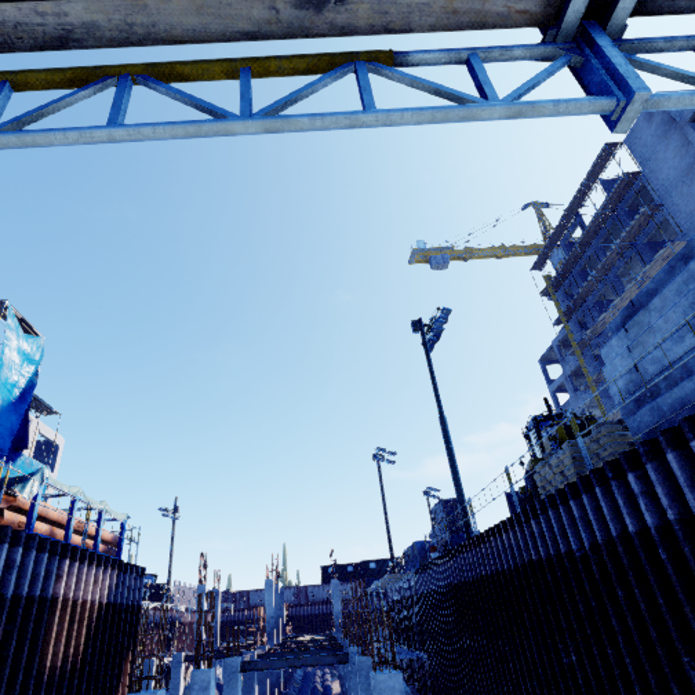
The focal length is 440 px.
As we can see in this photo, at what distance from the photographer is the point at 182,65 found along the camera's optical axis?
6.22ft

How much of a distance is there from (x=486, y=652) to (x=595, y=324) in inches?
1442

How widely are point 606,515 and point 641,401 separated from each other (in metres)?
2.19

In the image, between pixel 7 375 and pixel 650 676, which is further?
pixel 7 375

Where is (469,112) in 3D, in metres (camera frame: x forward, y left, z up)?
(1.80, -0.46, 0.89)

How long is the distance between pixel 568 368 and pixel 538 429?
124 ft

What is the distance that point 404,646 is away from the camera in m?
29.3

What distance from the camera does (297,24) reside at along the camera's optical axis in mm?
1913

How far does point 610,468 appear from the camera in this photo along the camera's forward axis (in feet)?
27.2

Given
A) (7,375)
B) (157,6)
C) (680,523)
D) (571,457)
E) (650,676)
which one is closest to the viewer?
(157,6)

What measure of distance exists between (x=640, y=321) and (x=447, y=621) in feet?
54.0

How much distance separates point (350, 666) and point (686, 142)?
1635 inches

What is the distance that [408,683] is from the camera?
28.0 metres

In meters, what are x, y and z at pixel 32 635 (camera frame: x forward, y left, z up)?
(8.93, 7.03, -6.42)

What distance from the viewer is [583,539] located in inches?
359

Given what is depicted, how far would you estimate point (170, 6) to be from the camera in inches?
70.5

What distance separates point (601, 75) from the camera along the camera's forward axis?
1.93m

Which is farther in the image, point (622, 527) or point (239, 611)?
point (239, 611)

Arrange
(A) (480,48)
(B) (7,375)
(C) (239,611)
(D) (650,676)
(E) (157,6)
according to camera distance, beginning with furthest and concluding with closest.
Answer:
(C) (239,611)
(B) (7,375)
(D) (650,676)
(A) (480,48)
(E) (157,6)

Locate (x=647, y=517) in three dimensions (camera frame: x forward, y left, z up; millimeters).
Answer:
(7431, -4828, -2811)

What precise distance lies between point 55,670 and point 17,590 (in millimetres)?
2623

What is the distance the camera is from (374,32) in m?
1.99

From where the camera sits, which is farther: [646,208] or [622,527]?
[646,208]
